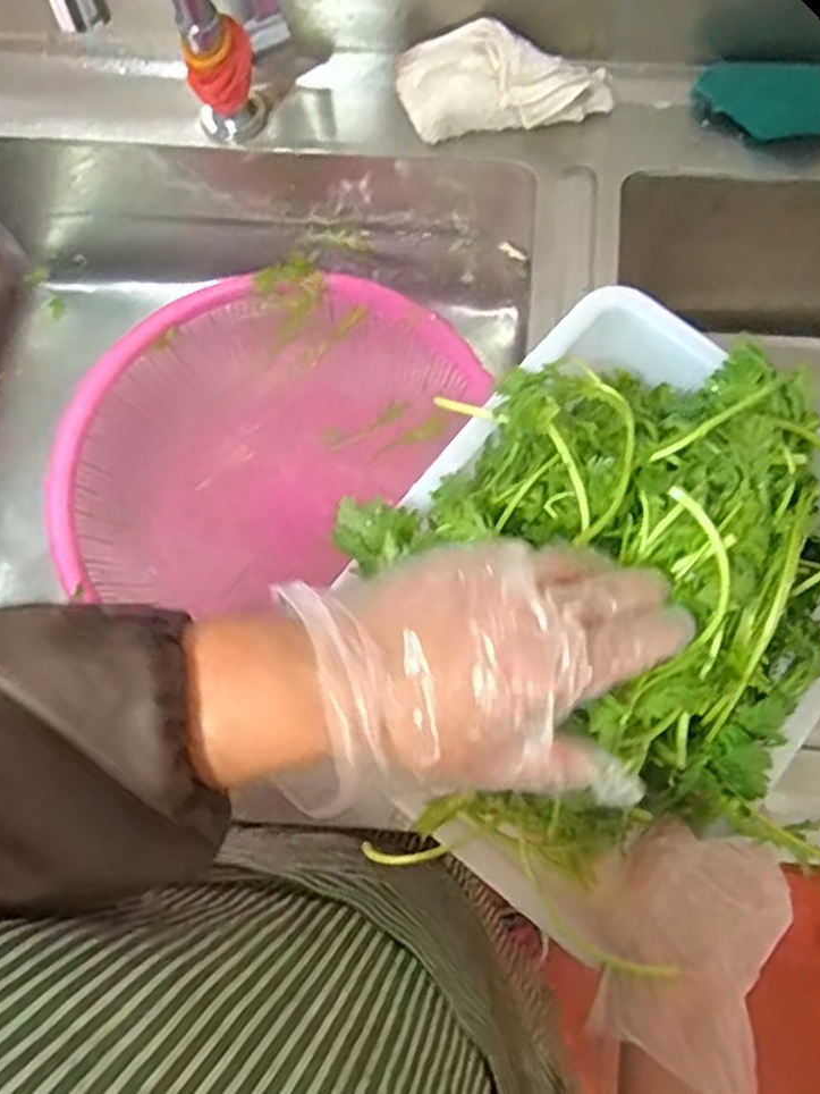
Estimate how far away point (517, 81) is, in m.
0.572
